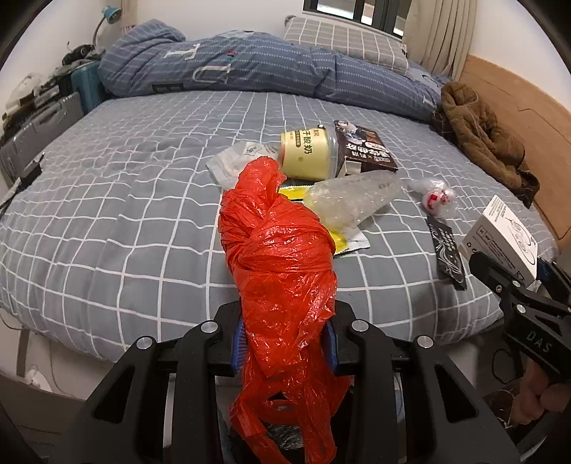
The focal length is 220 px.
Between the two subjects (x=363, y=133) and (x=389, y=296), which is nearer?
(x=389, y=296)

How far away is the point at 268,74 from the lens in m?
0.644

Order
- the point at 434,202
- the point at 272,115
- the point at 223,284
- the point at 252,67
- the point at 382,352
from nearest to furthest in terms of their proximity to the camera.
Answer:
the point at 382,352 < the point at 223,284 < the point at 434,202 < the point at 272,115 < the point at 252,67

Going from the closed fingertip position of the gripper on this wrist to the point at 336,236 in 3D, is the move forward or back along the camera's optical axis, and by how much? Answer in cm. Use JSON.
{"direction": "forward", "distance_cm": 8.9}

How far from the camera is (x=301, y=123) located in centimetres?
48.5

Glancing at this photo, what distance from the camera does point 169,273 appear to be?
181 mm

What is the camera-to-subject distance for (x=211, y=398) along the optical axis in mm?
47

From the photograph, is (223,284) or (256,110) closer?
(223,284)

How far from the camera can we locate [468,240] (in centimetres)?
12.3

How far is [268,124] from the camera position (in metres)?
0.455

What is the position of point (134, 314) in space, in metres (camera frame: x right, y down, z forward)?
(-0.137, 0.073, 0.157)

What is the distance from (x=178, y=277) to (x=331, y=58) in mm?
883

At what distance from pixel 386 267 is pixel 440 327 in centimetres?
11.1

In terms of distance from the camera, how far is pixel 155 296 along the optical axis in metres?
0.168

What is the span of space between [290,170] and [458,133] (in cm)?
89.2

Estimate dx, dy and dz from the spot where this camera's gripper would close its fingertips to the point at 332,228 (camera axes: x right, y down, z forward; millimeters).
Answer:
(51, -40, 91)

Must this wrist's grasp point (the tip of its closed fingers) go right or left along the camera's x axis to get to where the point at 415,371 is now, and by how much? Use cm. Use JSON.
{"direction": "right", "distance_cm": 4.5}

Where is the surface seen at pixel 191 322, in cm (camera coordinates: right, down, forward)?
(-7.8, 7.4, 16.4)

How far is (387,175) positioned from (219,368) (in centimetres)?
28.5

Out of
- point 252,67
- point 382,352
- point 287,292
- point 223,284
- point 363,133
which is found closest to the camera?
point 382,352

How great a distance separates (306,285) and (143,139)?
45.7 centimetres

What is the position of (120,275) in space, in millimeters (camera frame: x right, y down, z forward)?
(-163, 41, 172)

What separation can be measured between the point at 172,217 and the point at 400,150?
0.521 metres

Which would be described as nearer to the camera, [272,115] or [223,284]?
[223,284]

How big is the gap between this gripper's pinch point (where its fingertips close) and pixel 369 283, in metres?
0.107

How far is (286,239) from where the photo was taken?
3.83 inches

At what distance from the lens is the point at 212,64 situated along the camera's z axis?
60.8cm
